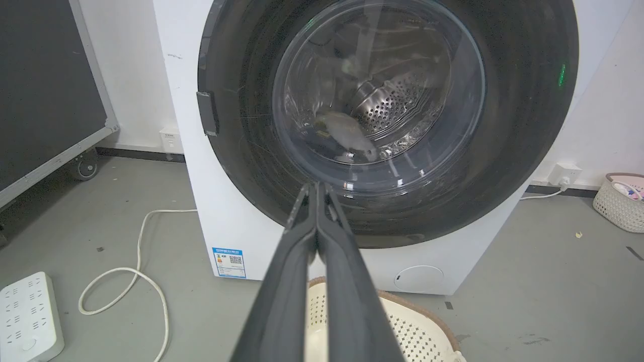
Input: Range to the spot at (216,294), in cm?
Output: 60.9
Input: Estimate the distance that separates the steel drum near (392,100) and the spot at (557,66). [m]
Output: 0.204
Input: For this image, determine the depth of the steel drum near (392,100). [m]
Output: 0.394
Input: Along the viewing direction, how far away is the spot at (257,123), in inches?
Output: 14.8
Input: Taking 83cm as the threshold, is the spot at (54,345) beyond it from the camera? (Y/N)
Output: N
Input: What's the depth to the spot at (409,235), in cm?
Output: 43.7
